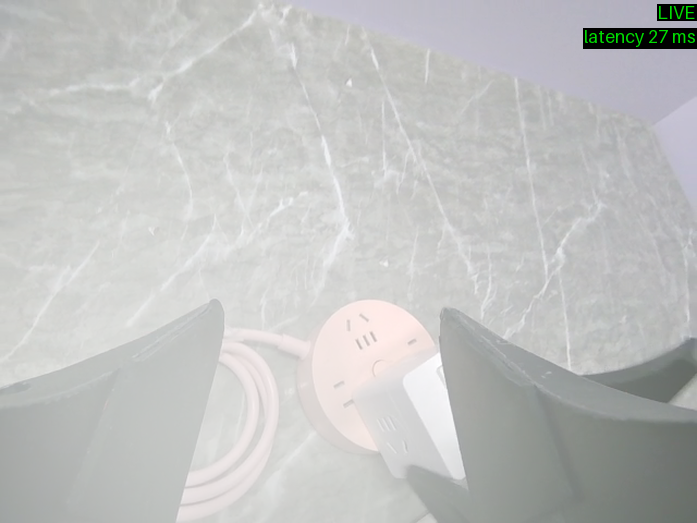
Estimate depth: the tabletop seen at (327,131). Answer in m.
Looks like 0.390 m.
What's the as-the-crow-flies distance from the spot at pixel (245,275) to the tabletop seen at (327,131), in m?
Estimated: 0.166 m.
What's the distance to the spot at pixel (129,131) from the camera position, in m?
The spot at pixel (129,131) sits about 0.306 m away.
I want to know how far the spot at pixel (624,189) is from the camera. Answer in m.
Depth: 0.597 m.
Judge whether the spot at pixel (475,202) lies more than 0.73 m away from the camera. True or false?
false
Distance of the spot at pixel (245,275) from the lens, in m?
0.300 m or so.
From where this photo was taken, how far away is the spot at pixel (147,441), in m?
Around 0.095 m.
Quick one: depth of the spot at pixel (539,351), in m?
Approximately 0.396 m.
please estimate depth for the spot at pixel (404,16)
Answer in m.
0.480 m from the camera.
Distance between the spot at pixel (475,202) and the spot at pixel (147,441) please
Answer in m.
Estimated: 0.404 m.
